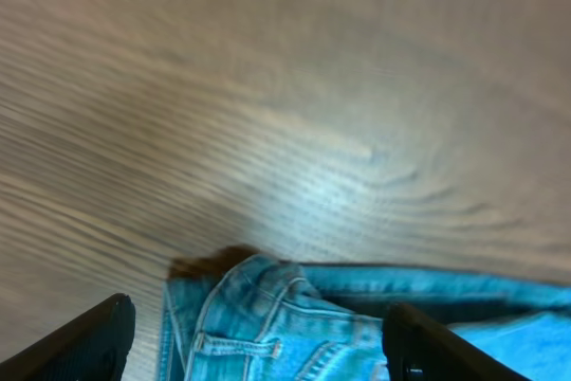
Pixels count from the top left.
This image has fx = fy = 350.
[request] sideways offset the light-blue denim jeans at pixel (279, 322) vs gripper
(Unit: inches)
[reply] right: 0.4 in
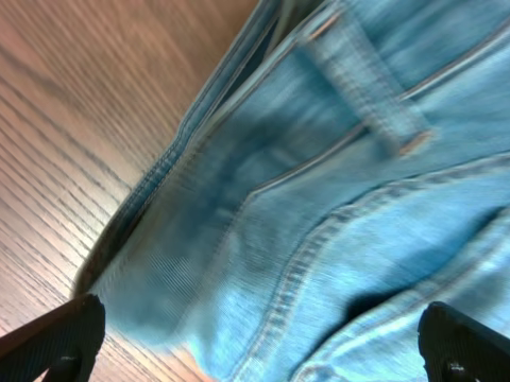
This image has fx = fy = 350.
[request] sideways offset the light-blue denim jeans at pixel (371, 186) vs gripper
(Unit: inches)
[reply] right: 2.1 in
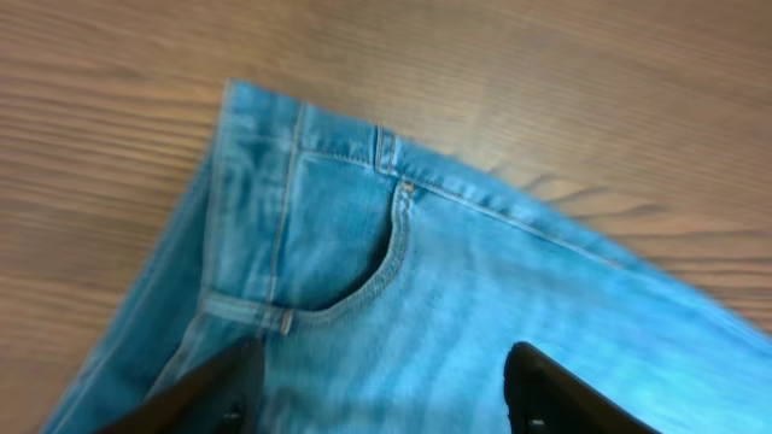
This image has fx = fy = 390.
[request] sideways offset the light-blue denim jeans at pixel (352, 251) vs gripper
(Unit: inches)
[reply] left: 0.8 in
